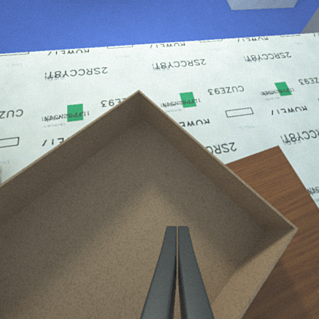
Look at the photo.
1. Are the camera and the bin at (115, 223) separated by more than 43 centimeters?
no
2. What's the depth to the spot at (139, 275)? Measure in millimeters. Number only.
248
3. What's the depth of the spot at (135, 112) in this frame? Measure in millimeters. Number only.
310
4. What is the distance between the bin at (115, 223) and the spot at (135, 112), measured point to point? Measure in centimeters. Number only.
17
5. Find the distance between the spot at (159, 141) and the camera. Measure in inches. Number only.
13
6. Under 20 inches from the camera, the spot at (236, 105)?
yes
